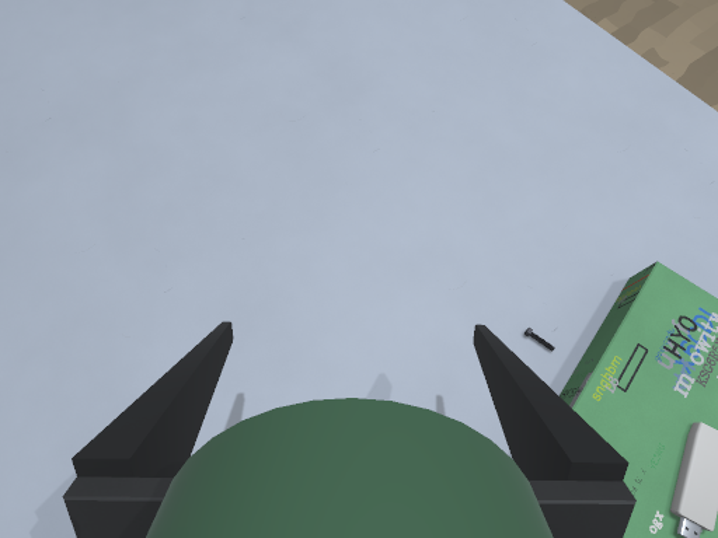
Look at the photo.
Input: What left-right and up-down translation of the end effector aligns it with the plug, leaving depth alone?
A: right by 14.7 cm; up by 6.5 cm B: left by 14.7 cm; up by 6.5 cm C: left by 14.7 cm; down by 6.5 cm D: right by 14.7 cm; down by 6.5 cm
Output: D
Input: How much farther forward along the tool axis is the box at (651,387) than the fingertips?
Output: 1.6 cm
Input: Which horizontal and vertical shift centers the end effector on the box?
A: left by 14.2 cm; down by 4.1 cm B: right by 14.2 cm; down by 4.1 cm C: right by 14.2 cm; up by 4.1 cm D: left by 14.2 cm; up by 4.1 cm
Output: B
